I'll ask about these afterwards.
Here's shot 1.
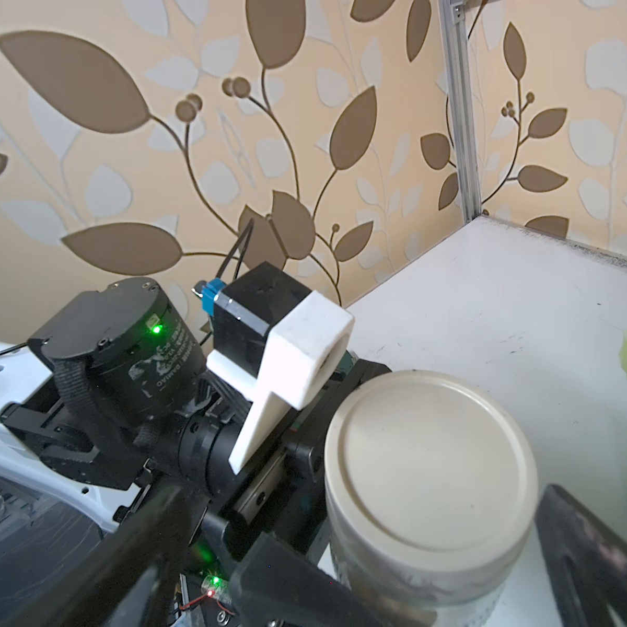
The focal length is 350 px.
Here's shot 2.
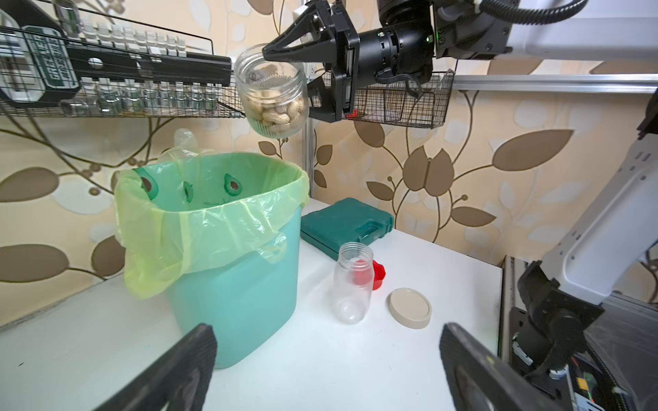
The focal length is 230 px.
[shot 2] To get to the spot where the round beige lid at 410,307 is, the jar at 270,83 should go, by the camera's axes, 23 centimetres right, 32 centimetres down and 18 centimetres forward.
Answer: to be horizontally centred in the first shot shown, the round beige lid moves left.
